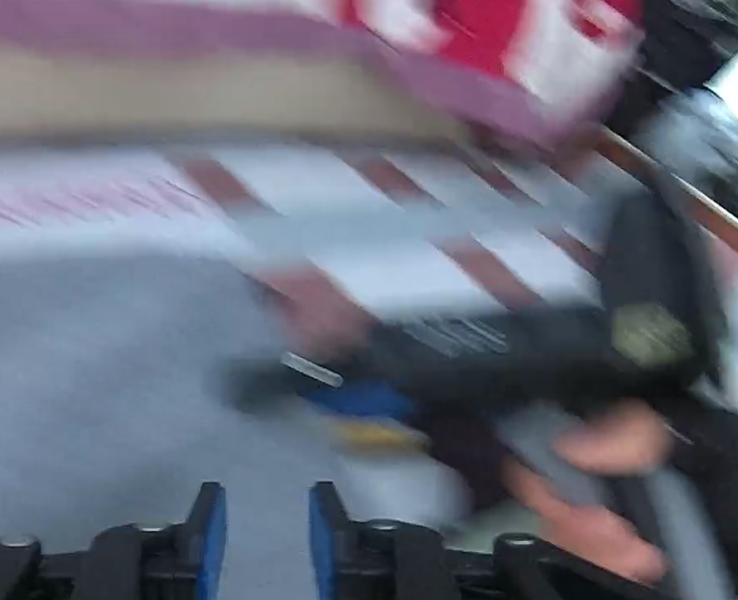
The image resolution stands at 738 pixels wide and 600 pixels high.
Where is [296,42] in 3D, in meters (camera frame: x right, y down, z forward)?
(-0.047, -0.191, 0.428)

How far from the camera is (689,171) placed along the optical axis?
753 millimetres

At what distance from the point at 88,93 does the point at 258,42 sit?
0.411 ft

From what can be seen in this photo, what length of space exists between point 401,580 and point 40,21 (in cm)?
36.3

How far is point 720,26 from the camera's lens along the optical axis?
0.683 meters

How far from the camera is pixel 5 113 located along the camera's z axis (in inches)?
12.99

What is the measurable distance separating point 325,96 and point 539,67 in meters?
0.263

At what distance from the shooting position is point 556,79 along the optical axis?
640 millimetres

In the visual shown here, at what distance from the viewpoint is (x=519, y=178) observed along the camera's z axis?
2.119 feet

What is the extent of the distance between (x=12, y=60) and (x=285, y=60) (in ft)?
0.654

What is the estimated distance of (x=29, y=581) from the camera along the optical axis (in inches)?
2.90

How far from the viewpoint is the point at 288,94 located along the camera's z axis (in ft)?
1.516

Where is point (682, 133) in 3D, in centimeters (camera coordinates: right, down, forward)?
(43.8, -23.5, 75.6)

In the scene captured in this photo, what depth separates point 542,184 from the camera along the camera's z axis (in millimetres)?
670

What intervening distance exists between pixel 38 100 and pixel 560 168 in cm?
62.2

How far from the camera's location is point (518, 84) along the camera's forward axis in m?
0.609

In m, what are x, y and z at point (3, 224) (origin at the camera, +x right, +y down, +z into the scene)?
(-0.175, -0.042, 0.262)
